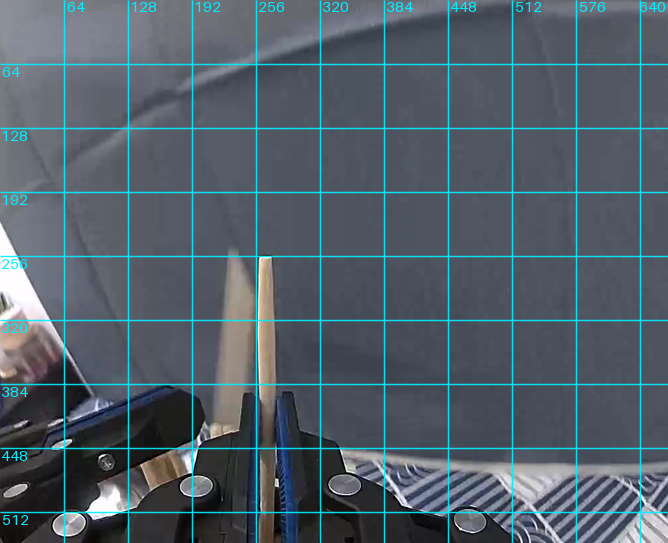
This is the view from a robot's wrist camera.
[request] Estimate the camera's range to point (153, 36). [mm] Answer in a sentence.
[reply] The depth is 216mm.
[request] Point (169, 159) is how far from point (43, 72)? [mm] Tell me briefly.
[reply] 165mm
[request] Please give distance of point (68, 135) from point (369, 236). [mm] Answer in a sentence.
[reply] I'd say 264mm.
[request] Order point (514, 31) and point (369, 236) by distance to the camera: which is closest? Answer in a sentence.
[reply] Pretty sure it's point (514, 31).
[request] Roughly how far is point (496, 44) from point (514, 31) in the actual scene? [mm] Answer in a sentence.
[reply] I get 12mm.
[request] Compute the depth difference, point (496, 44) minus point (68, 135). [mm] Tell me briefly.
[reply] Approximately -119mm.
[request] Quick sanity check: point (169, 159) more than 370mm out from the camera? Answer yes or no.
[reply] No
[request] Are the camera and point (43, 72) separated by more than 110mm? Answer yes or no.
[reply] Yes
